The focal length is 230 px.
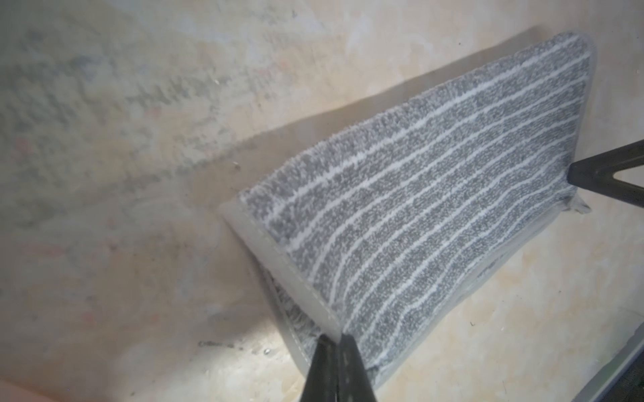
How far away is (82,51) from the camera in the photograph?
0.278 ft

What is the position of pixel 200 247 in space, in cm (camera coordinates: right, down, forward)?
(-5.7, 1.7, 10.2)

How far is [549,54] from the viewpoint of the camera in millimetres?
152

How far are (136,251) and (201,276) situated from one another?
27 mm

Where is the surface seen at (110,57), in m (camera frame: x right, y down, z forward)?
(-0.084, -0.054, 0.088)

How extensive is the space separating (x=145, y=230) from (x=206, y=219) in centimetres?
2.3

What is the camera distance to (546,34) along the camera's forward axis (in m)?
0.17

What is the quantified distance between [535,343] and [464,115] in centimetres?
19.8

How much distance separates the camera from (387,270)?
12.4 cm

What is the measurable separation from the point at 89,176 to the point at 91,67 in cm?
3.9

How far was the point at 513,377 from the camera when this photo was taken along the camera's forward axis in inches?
7.27

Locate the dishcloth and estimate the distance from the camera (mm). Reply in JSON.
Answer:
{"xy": [418, 208], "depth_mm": 127}

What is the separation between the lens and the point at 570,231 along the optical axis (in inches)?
7.83

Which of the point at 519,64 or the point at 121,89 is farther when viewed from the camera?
the point at 519,64

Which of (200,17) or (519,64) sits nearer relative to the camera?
(200,17)

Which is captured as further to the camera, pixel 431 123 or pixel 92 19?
pixel 431 123

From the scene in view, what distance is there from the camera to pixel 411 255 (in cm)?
12.9

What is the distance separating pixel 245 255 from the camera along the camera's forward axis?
108 millimetres
